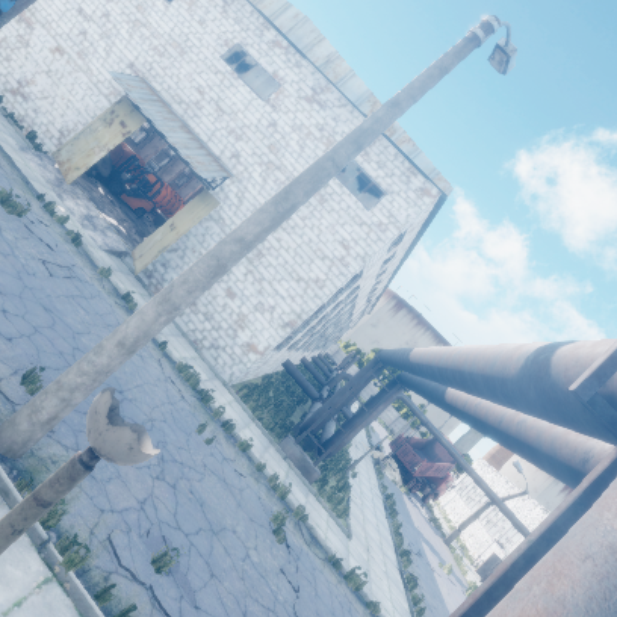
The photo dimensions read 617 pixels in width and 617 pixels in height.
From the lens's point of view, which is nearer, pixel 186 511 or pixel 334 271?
pixel 186 511

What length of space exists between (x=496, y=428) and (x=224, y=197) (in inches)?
600

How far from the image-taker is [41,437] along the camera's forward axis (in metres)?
6.71

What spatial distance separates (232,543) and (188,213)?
1194 centimetres

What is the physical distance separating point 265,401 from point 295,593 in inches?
410

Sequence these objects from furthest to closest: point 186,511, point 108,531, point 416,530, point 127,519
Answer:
point 416,530 → point 186,511 → point 127,519 → point 108,531

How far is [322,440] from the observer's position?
773 inches

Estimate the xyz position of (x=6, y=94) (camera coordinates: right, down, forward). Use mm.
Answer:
(-12971, -9303, 20213)

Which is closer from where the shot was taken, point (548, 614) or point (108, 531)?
point (548, 614)

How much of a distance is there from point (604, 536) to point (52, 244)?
47.7ft

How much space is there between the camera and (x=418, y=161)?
60.1 ft

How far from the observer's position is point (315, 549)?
1371 centimetres

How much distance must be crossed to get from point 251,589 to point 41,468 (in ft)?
15.1

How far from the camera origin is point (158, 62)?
19.8 m

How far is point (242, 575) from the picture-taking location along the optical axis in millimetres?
9510

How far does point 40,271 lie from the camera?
37.8ft

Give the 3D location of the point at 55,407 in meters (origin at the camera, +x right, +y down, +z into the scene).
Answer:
(-3.24, 1.22, 6.49)

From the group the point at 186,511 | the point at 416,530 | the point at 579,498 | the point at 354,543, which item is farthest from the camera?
the point at 416,530

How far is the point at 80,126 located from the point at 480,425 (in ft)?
65.1

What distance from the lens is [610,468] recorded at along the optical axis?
2173mm

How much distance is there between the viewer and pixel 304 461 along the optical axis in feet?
57.9

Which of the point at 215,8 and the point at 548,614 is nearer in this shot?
the point at 548,614

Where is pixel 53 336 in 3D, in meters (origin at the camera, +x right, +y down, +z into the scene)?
(-5.03, 0.48, 9.85)
